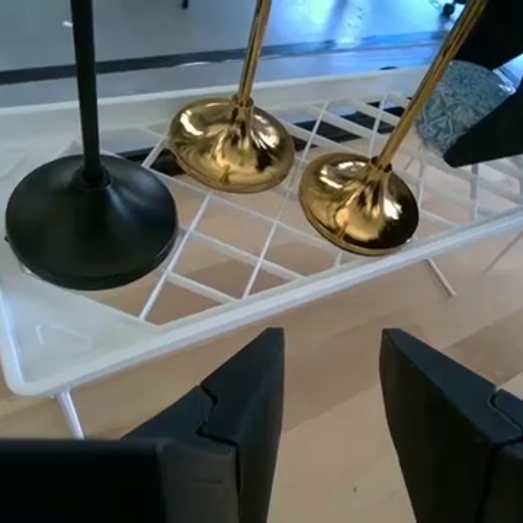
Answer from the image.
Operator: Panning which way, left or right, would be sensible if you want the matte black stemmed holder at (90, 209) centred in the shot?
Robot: Left.
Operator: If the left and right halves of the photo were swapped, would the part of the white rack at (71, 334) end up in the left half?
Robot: No.
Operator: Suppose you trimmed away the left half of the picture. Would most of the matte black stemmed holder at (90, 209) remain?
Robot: No.
